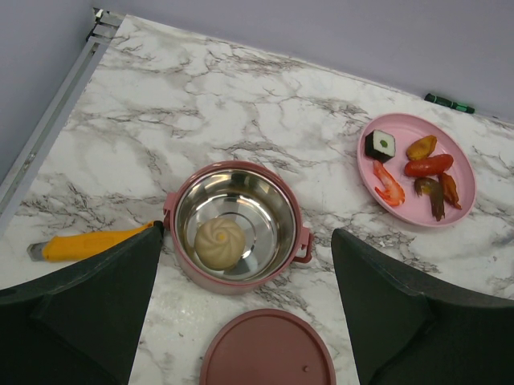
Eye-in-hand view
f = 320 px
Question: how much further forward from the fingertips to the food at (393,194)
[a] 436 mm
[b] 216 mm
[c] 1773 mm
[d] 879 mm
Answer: b

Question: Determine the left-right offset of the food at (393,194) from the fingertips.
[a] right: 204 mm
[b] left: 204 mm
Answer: a

